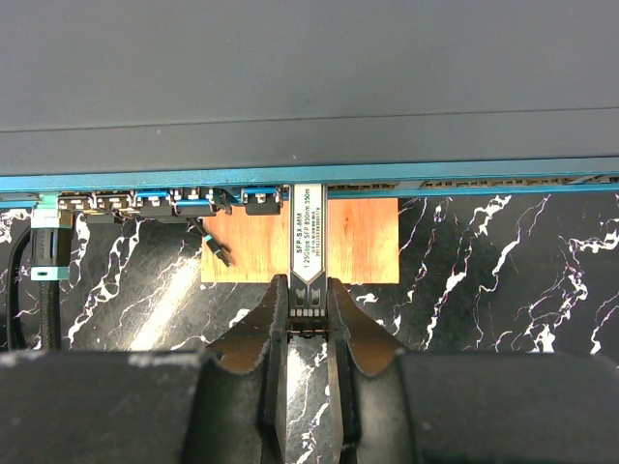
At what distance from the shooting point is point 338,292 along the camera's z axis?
0.409ft

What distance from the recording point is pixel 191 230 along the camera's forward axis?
44.1 cm

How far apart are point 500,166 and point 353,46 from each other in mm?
62

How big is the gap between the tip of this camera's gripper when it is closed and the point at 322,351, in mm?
301

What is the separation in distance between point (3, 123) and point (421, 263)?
0.392m

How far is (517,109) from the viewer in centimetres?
12.1

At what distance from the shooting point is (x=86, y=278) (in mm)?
437

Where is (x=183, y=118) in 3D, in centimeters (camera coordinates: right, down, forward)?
(-4.3, -3.9, 12.6)

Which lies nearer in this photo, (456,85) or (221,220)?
(456,85)

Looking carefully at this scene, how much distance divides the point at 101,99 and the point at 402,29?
0.105m

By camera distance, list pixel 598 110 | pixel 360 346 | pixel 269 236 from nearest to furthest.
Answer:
pixel 360 346
pixel 598 110
pixel 269 236

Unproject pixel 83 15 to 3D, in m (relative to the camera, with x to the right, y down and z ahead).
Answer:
(-0.080, -0.077, 0.131)

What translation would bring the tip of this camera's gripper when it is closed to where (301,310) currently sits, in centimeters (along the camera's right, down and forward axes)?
(-0.2, 0.6, -2.1)

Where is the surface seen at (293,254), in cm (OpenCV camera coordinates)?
(-0.7, 0.6, 13.0)

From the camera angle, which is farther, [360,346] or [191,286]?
[191,286]

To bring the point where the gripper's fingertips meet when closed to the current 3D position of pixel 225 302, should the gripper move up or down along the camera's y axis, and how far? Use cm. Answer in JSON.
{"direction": "down", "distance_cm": 5.6}

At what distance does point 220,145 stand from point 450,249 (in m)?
0.370

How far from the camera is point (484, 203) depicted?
444 mm

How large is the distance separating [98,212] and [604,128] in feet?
0.582

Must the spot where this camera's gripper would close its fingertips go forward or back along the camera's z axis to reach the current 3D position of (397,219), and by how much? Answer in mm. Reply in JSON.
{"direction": "forward", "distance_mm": 280}

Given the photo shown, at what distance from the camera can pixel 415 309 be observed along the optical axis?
0.432m

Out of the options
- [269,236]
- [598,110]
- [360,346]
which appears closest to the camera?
[360,346]

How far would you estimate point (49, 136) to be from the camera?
127 mm

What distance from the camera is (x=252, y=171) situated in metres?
0.124

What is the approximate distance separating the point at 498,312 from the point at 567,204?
154 millimetres

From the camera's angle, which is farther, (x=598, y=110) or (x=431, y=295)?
(x=431, y=295)

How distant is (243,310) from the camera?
0.433 metres
